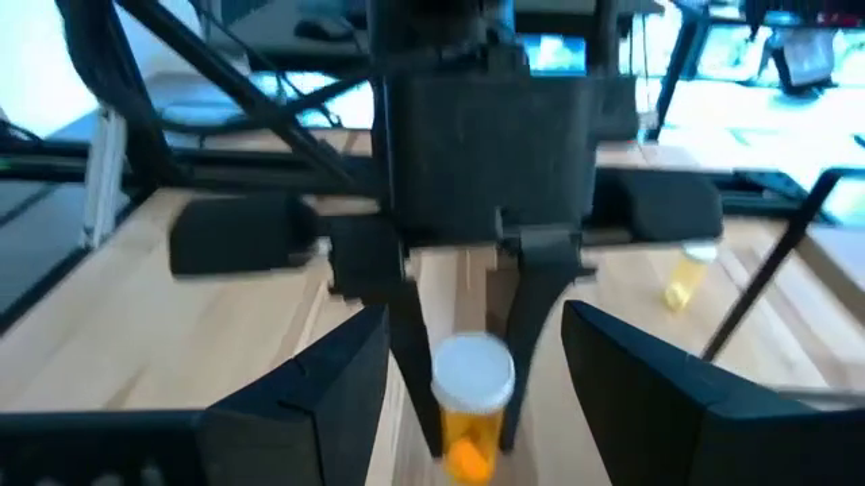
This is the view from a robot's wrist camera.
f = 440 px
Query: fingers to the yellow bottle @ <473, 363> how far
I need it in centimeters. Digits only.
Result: 3.3
